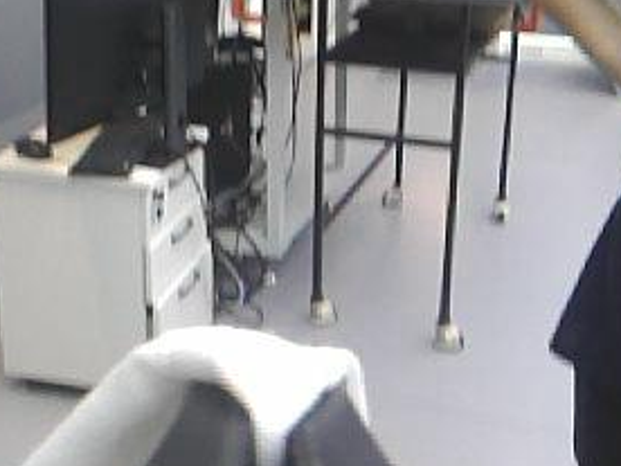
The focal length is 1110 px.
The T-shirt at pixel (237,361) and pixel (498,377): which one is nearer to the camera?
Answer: The T-shirt at pixel (237,361) is the nearer one.
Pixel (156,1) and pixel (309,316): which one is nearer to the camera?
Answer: Pixel (156,1) is the nearer one.
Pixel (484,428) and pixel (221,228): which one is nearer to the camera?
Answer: Pixel (484,428) is the nearer one.
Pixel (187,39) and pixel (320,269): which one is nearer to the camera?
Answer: Pixel (187,39) is the nearer one.
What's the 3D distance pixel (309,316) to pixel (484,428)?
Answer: ~2.1 feet
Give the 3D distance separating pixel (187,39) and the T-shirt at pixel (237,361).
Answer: About 8.1 feet.
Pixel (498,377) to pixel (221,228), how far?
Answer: They're about 2.8 feet apart.
